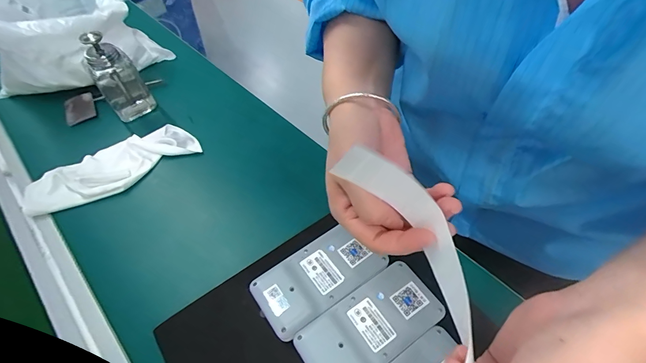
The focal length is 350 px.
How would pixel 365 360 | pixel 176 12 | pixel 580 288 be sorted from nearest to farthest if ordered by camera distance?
pixel 580 288
pixel 365 360
pixel 176 12

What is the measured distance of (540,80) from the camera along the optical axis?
0.180 meters

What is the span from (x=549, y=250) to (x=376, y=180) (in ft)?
1.063

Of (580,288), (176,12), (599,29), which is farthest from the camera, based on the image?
(176,12)

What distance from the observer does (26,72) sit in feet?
1.500

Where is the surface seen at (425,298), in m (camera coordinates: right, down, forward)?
(0.090, 0.102, 0.310)

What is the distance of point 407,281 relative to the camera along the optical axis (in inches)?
12.54

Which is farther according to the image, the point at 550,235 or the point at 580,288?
the point at 550,235

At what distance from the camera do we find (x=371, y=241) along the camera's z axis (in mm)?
254

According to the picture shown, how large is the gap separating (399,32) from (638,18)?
12.6cm

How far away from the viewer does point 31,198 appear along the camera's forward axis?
405 mm

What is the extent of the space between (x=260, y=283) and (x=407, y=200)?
0.532ft

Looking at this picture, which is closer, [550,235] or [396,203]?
[396,203]

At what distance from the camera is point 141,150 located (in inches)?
17.51

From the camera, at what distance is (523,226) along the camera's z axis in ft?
1.401

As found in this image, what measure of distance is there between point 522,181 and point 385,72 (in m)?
0.147

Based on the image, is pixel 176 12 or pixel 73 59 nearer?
pixel 73 59

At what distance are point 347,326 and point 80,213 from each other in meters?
0.334

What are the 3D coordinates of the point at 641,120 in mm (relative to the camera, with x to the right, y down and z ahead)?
(155, -30, 172)

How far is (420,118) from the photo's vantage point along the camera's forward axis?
12.36 inches

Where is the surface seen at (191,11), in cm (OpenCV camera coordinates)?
(-46.6, -60.2, 125.1)

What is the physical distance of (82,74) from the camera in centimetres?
49.4

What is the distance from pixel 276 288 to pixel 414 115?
19.6cm
